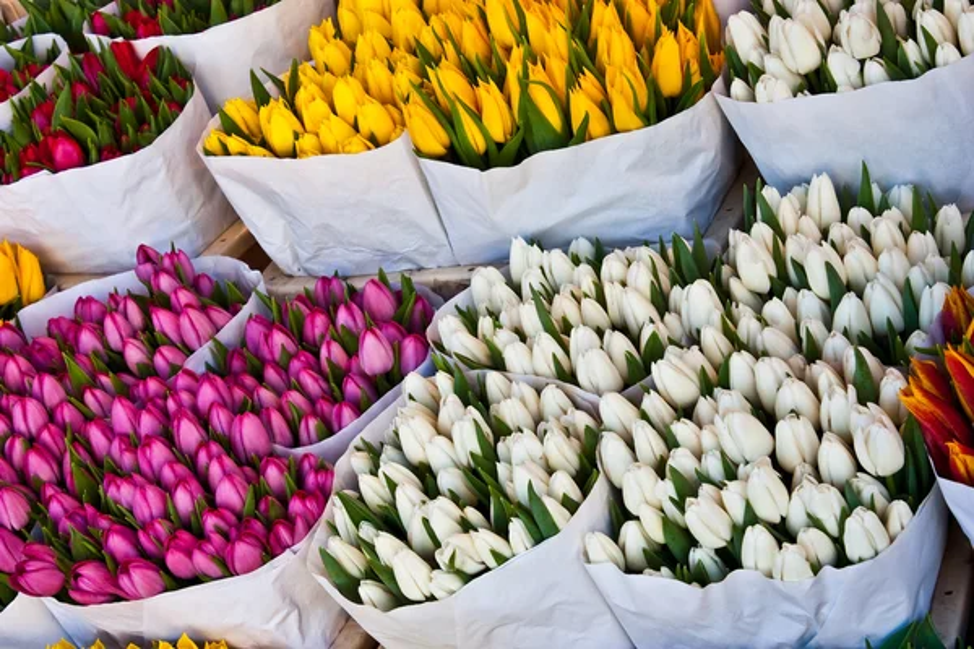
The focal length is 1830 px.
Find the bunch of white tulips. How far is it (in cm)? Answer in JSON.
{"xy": [458, 485], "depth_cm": 166.9}
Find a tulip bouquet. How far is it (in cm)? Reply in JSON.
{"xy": [581, 313], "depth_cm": 182.7}
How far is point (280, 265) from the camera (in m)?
2.249
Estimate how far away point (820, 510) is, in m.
1.512
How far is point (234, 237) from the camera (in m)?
2.382
